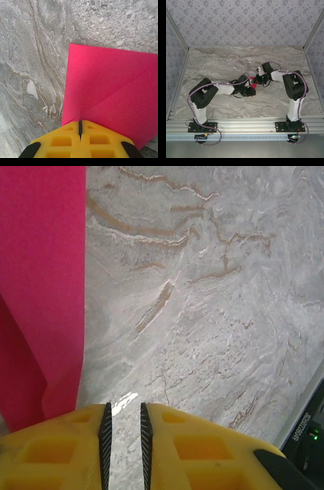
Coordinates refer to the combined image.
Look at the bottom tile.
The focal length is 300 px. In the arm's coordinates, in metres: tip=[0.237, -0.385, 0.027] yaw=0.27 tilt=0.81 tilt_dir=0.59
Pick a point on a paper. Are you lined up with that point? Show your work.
Paper: at (3, 260)
Spot straight below the gripper: (98, 404)
Gap right in the image ≈ -0.030 m
Gap up in the image ≈ 0.050 m
Image right, in the arm's axes = (cos(yaw), sin(yaw)) = (cos(0.27), sin(0.27)) = (0.964, 0.267)
Image up, in the arm's axes = (-sin(yaw), cos(yaw)) = (-0.267, 0.964)
Move = gap right · image right + gap up · image up = -0.030 · (0.964, 0.267) + 0.050 · (-0.267, 0.964) = (-0.042, 0.040) m
New position = tip + move = (0.237, -0.385) + (-0.042, 0.040) = (0.195, -0.345) m
Distance to move = √((-0.042)² + 0.040²) = 0.058 m
Lined up (within 0.02 m)? 0.058 ≥ 0.02, so no
